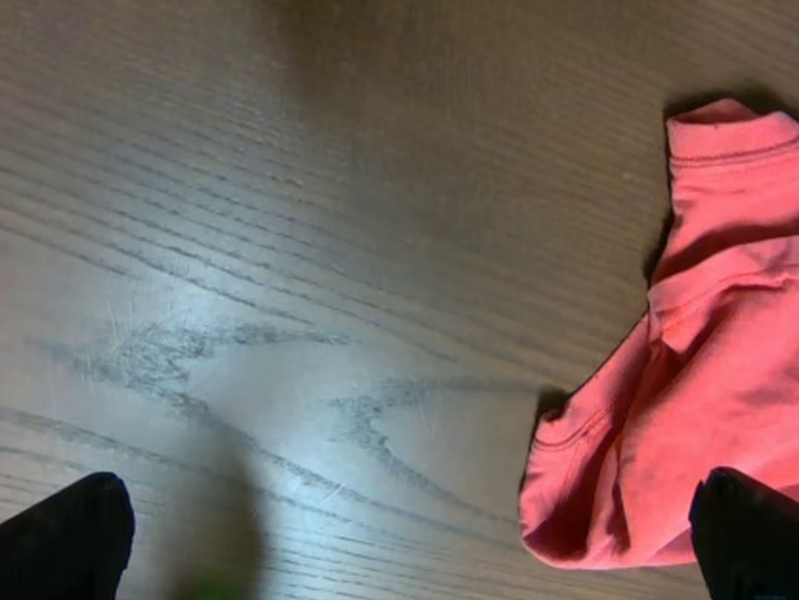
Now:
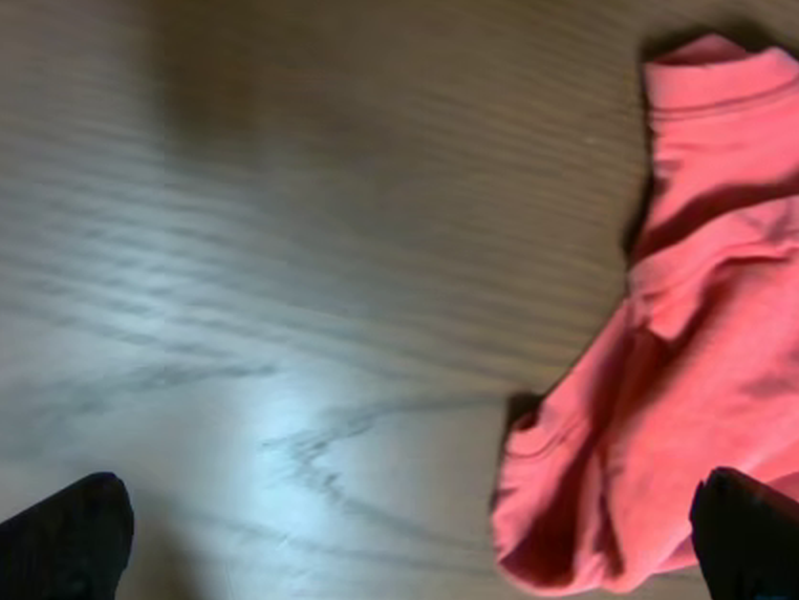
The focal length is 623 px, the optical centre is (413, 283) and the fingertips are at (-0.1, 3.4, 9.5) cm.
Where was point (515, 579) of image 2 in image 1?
[535, 553]
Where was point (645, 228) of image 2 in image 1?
[663, 255]
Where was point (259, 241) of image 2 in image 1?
[347, 231]
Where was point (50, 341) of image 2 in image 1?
[179, 295]
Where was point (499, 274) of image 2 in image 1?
[541, 281]
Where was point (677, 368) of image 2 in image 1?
[684, 376]
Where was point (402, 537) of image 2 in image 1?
[437, 501]
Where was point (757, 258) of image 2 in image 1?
[757, 287]
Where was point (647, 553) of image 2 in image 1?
[650, 531]
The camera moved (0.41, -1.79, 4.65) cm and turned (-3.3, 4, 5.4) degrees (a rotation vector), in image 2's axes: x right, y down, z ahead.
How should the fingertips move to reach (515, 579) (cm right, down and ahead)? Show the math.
In image 1: (535, 553)
Lens distortion: small
Without the rotation = (535, 553) rotated by (3.3, -4, -5.4) degrees = (510, 498)
Parallax in y = 498 − 579 = -81 px
Pixels from centre = 498 − 283 = 215 px
Depth = (focal length × move down − pixels from centre × move ahead) ÷ parallax = (623 × (-1.79) − 215 × 4.65) ÷ (-81) = (-1115.17 − 999.75) ÷ (-81) = -2114.92 ÷ (-81) = 26.1 cm
Right of the camera ≈ 4.3 cm
Down from the camera ≈ 12.6 cm
From the fingertips = (right, down, depth) − fingertips = (4.3, 12.6, 26.1) − (-0.1, 3.4, 9.5) = (4.4, 9.2, 16.6) cm
Between the fingers? no
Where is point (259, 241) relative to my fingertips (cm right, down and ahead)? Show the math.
In image 1: (347, 231)
Lens distortion: small
Without the rotation = (347, 231) rotated by (3.3, -4, -5.4) degrees = (296, 203)
Parallax in y = 203 − 241 = -38 px
Pixels from centre = 203 − 283 = -80 px
Depth = (focal length × move down − pixels from centre × move ahead) ÷ parallax = (623 × (-1.79) − (-80) × 4.65) ÷ (-38) = (-1115.17 − (-372)) ÷ (-38) = -743.17 ÷ (-38) = 19.6 cm
Right of the camera = (x − centre x) × depth ÷ focal length = (259 − 413) × 19.6 ÷ 623 = -4.8 cm
Down from the camera = (y − centre y) × depth ÷ focal length = (241 − 283) × 19.6 ÷ 623 = -1.3 cm
From the fingertips = (right, down, depth) − fingertips = (-4.8, -1.3, 19.6) − (-0.1, 3.4, 9.5) = (-4.7, -4.7, 10.1) cm
Between the fingers? no
